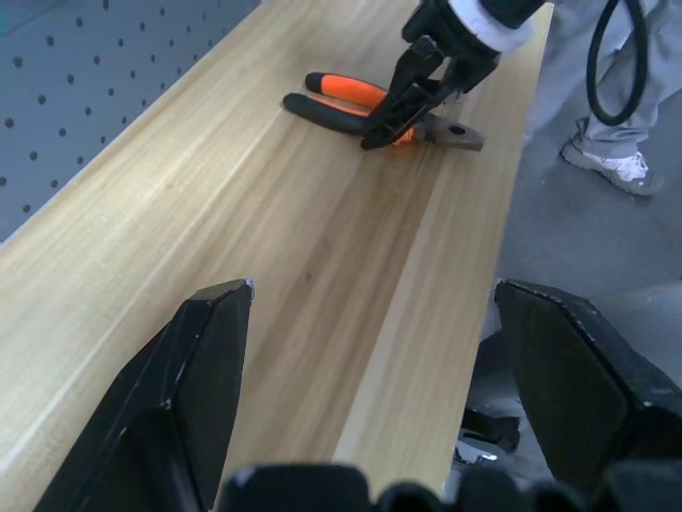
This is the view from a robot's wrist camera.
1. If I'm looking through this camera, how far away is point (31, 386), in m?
0.204 meters.
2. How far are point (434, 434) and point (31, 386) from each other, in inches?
7.9 inches.
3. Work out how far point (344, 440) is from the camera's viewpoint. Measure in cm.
20.4 centimeters.
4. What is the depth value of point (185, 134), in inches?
12.0 inches.
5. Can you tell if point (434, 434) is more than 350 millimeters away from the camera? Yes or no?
No.
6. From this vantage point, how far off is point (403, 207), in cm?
28.1 centimeters.
